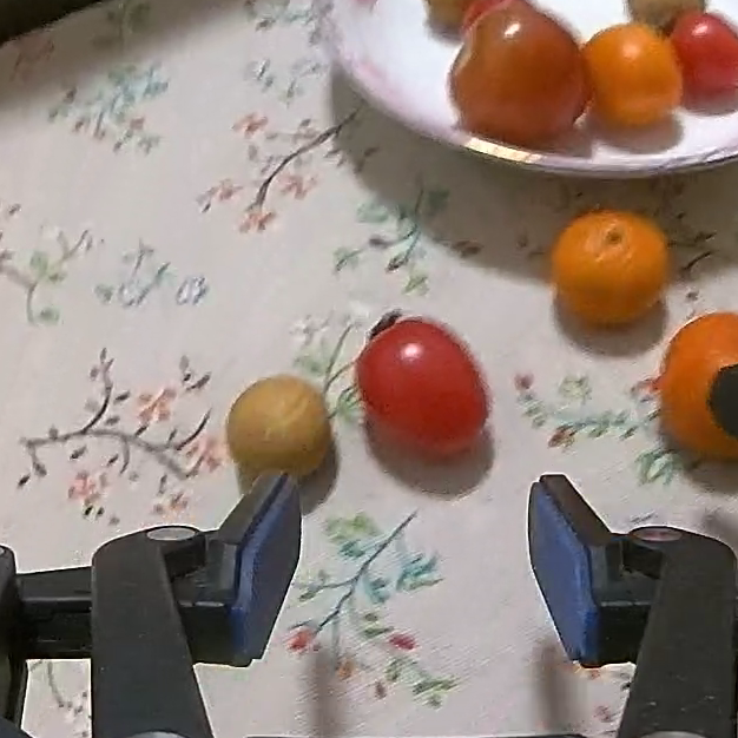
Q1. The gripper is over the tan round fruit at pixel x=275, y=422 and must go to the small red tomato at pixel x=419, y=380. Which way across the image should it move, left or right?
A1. right

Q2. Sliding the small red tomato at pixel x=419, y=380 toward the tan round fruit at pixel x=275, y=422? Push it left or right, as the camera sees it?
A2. left

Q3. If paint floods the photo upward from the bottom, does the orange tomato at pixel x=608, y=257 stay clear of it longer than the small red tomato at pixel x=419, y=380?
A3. yes

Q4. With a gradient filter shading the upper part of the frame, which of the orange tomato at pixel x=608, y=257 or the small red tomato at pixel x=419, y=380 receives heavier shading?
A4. the orange tomato

